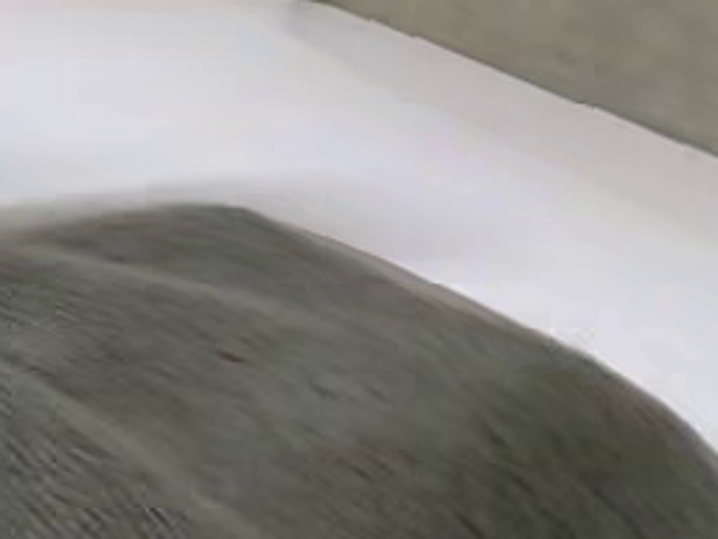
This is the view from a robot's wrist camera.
<question>How far does the camera sit from the point at (413, 195)? Answer in mm. A rough figure will do. Write numbers in words.</question>
<answer>five hundred fifty-seven millimetres</answer>
<question>From the camera's viewpoint, is the point at (57, 18) closer in than the point at (458, 209)? True or false?</question>
<answer>false</answer>
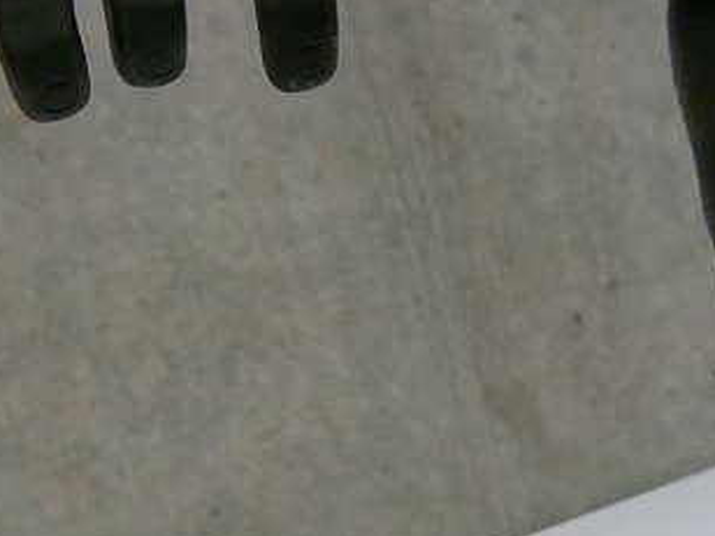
<question>How far does the camera sit from the point at (507, 407)? Answer in mm. A rough figure will do. Write numbers in words.</question>
<answer>seven hundred four millimetres</answer>
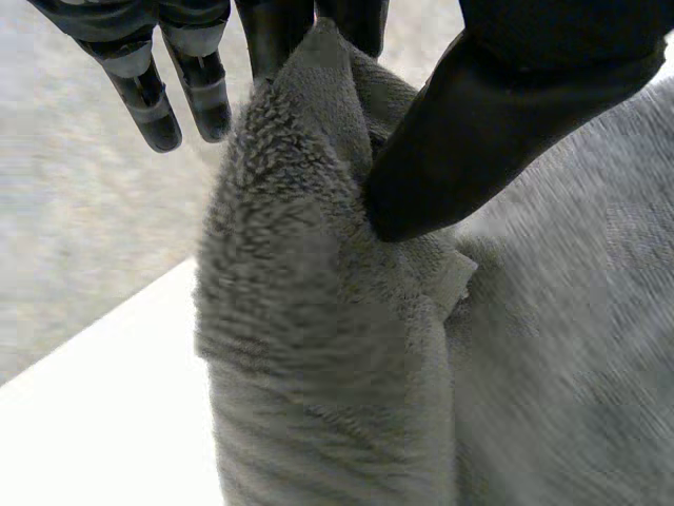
<question>How far does the camera sit from the point at (157, 315)? Answer in mm. A rough figure will do. Write numbers in words.</question>
<answer>four hundred ninety-two millimetres</answer>
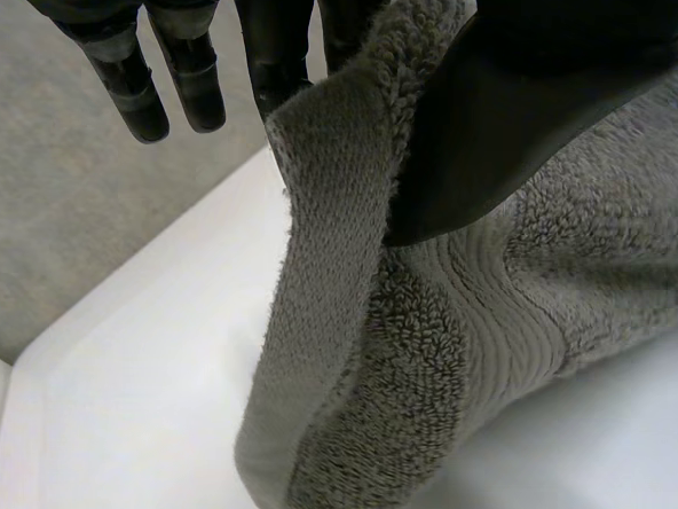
<question>How far does the camera sit from the point at (37, 180)? Answer in mm. A rough figure will do. Write numbers in words.</question>
<answer>five hundred eighty-seven millimetres</answer>
